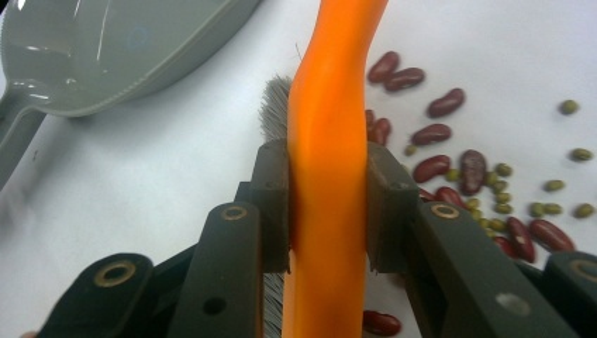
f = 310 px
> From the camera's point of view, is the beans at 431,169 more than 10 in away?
No
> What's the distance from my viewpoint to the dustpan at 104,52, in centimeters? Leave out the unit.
21.2
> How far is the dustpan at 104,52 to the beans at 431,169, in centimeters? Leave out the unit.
22.4
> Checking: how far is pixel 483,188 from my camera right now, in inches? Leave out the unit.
4.7
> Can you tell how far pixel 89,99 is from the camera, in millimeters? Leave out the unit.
190
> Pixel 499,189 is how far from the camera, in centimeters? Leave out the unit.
11.6
